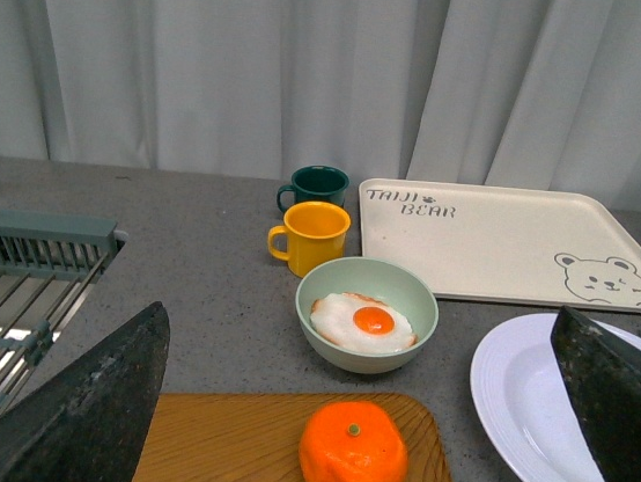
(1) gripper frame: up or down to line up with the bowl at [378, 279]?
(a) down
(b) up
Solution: a
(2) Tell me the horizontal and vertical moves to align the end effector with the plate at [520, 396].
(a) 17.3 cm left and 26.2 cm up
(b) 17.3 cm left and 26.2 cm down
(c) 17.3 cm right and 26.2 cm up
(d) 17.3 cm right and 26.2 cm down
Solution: d
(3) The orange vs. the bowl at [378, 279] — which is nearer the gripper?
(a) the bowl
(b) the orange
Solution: b
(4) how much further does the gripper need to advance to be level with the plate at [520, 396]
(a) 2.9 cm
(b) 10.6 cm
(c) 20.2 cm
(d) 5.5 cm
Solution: c
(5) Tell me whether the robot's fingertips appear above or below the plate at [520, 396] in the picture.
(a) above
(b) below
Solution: a
